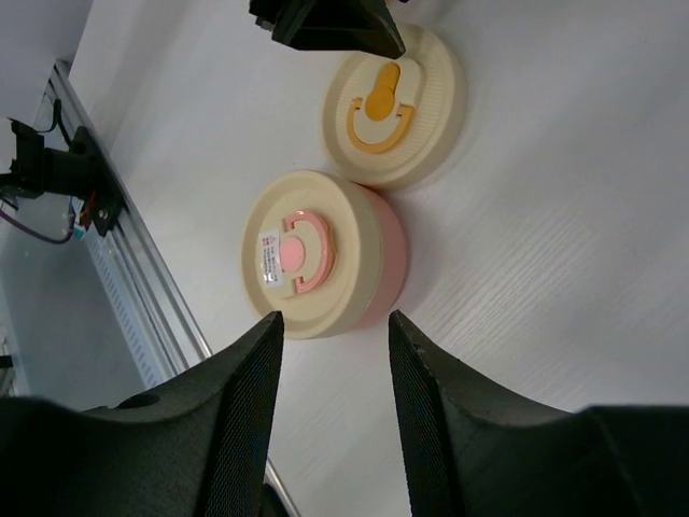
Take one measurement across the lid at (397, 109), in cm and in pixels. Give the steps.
True size ≈ 11.2 cm
Edge pixels: (325, 148), (463, 75)
Size in pixels = √((463 - 325)² + (148 - 75)²) = 156 px
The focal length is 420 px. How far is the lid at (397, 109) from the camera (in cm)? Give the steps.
Depth = focal length × true size / size in pixels = 420 × 11.2 / 156 = 30.2 cm
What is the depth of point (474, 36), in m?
0.274
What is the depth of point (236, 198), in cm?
42.1
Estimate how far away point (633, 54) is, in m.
0.219
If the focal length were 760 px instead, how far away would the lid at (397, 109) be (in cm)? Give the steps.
Depth = focal length × true size / size in pixels = 760 × 11.2 / 156 = 54.6 cm
